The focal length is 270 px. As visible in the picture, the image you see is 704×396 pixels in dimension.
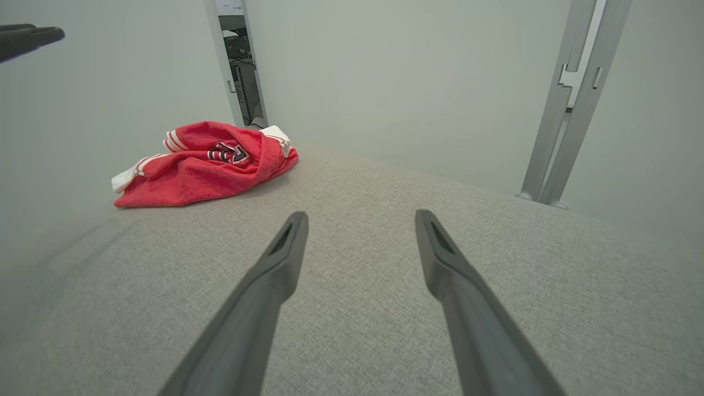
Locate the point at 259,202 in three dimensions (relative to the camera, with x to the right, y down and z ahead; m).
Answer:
(-0.119, 0.007, 0.348)

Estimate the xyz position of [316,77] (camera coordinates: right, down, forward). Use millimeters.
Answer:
(-114, -383, 869)

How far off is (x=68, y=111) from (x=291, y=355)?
2.643 ft

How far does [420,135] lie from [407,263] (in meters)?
0.55

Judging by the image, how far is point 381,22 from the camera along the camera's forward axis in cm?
65.8

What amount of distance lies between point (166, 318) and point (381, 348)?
0.17 metres

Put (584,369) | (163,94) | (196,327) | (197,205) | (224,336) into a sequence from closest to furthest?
(224,336), (584,369), (196,327), (197,205), (163,94)

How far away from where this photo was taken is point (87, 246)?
30.5cm

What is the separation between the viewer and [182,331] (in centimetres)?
19.8

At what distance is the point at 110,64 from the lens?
62.4cm

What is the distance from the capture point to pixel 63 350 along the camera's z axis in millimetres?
199

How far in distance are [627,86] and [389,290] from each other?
0.55 meters

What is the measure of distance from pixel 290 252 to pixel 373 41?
740 millimetres

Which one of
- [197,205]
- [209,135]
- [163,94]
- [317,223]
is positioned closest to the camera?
[317,223]

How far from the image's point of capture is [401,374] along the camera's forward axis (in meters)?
0.16

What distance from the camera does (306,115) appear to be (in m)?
0.98

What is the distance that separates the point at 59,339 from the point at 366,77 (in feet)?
2.48

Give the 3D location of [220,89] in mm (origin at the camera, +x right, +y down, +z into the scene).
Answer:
(-403, -328, 822)

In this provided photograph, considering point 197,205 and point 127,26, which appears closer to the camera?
point 197,205

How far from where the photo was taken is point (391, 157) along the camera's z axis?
2.645ft

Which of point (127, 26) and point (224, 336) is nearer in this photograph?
point (224, 336)

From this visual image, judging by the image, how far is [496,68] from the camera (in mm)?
546

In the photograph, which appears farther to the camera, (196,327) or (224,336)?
(196,327)
